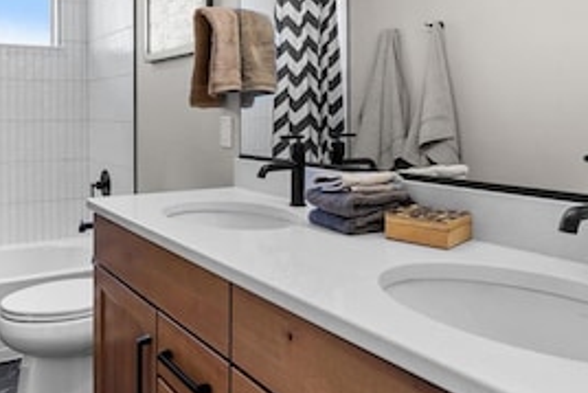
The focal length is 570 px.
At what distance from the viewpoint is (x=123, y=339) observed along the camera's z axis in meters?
1.49

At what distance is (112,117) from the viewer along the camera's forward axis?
9.65ft

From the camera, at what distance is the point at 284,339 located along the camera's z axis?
926 millimetres

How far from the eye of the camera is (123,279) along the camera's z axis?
147 cm

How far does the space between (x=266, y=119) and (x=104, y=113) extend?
5.17 feet

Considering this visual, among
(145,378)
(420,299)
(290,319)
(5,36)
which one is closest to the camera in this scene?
(290,319)

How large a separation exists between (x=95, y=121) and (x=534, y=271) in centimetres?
270

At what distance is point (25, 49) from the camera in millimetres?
2982

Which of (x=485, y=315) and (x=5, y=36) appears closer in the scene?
(x=485, y=315)

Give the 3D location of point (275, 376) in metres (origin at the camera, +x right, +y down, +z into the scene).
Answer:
(-0.04, 0.28, 0.95)

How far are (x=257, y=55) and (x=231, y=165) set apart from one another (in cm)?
43

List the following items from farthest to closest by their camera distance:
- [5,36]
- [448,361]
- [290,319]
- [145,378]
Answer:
1. [5,36]
2. [145,378]
3. [290,319]
4. [448,361]

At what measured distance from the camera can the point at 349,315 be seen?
2.65 ft

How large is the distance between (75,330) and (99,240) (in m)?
0.51

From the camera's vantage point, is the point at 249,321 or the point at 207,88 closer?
the point at 249,321

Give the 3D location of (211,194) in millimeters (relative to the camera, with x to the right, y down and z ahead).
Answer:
(-290, -13, 1898)

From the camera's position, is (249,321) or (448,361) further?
(249,321)

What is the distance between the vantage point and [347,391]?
820 millimetres

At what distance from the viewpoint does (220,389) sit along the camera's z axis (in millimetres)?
1091

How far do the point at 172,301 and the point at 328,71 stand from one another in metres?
0.78

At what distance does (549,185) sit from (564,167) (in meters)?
0.05

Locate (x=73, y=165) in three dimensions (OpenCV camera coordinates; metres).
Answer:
(-1.34, -0.18, 3.24)

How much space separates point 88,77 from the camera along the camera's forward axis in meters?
3.22
